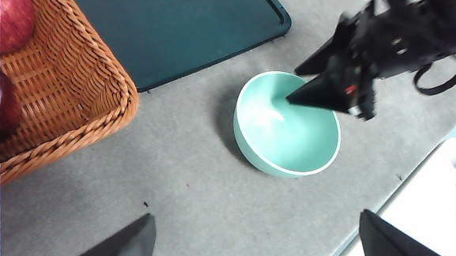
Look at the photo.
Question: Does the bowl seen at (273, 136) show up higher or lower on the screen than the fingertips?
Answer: The bowl seen at (273, 136) is higher in the photo.

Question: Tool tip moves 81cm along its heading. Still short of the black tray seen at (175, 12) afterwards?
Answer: no

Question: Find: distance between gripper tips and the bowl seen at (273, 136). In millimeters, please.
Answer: Measured at the fingertips, my distance to the bowl seen at (273, 136) is 302mm.

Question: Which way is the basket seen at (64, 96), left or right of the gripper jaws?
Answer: The lateral correction needed for the basket seen at (64, 96) is to the left.

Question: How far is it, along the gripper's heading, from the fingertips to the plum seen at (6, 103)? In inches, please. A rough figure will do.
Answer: To be level with the plum seen at (6, 103), the gripper must still advance 6in.

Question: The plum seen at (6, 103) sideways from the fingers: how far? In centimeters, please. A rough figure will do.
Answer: Laterally, the plum seen at (6, 103) lies away from the gripper tips by 18cm to the left.

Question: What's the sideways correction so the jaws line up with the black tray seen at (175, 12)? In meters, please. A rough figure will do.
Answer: Lining my fingers up with the black tray seen at (175, 12) takes a sideways move of 0.10m to the left.

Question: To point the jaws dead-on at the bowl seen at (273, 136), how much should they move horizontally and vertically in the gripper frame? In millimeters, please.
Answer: The sideways and vertical offset from the gripper's axis to the bowl seen at (273, 136) is 16mm to the right and 78mm down.

